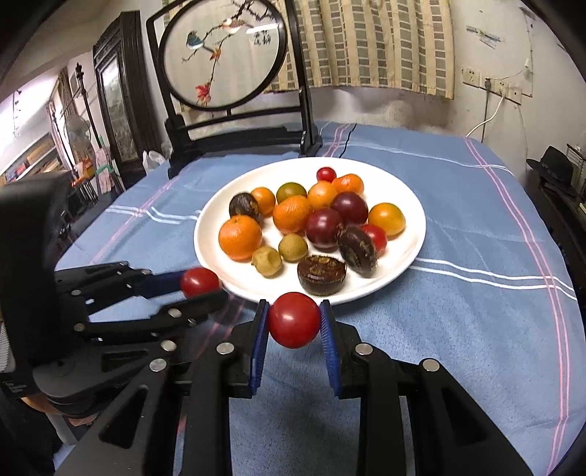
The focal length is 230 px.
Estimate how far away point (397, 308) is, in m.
0.17
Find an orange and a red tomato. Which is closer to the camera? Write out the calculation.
Orange: at (241, 233), depth ≈ 21.0 cm
Red tomato: at (293, 316), depth ≈ 10.6 cm
Compare the depths: 10.6 < 21.0
Closer to the camera: red tomato
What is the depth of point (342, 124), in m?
0.55
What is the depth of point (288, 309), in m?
0.11
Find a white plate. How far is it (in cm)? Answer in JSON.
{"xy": [241, 278], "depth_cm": 20.9}
